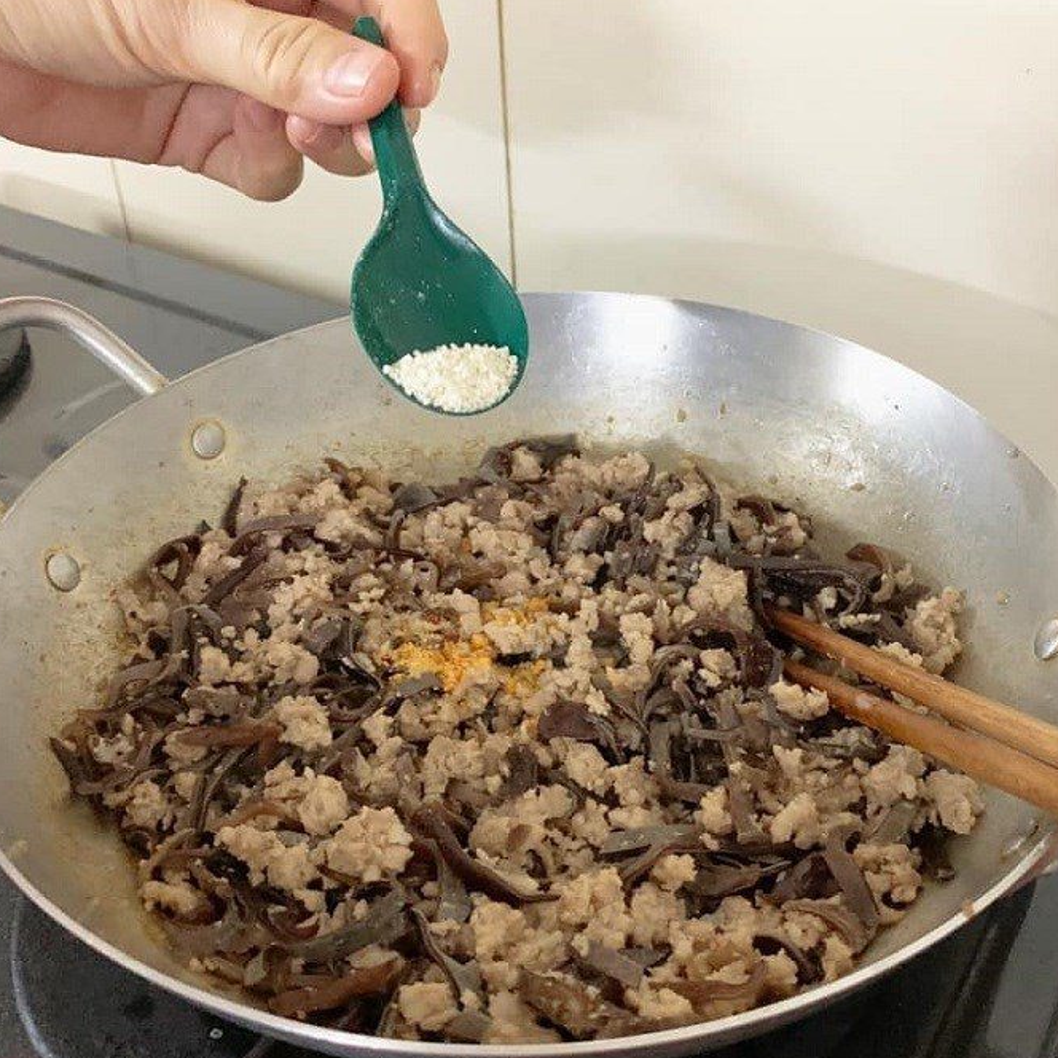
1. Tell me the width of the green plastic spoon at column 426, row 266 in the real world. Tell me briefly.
Maybe 0.031 m.
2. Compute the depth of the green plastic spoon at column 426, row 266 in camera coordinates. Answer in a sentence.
I'd say 0.437 m.
